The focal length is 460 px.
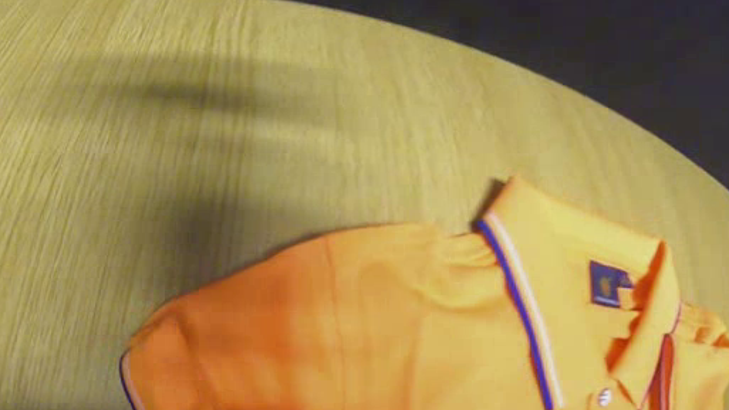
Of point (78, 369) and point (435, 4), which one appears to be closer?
point (78, 369)

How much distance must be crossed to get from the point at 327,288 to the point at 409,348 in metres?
0.044

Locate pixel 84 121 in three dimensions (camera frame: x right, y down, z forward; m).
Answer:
(-0.127, -0.053, 0.186)

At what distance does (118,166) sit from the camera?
0.586ft

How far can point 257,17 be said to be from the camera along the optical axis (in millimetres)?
274

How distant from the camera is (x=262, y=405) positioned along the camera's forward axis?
0.143m

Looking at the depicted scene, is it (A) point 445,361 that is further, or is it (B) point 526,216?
(B) point 526,216

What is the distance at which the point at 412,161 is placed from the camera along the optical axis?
0.792 feet

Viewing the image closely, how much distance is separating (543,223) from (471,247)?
5.5cm

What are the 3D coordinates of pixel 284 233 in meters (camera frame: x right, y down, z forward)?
(-0.033, 0.014, 0.189)

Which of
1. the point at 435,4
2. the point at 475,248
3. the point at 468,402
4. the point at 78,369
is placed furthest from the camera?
the point at 435,4

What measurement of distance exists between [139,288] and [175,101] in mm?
113

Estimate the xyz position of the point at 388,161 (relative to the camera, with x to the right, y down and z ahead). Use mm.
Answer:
(13, -26, 235)

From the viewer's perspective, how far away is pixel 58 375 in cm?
12.3

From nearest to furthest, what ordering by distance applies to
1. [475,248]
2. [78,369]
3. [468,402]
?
[78,369], [468,402], [475,248]

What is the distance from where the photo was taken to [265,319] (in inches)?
6.30

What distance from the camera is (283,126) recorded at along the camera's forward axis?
22.3 centimetres

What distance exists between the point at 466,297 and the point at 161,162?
0.153 m

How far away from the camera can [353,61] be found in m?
0.275

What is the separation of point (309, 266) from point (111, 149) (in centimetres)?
10.7

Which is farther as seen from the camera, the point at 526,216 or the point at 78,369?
the point at 526,216

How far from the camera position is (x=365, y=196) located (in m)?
0.216

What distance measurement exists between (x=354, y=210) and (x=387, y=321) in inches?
2.32
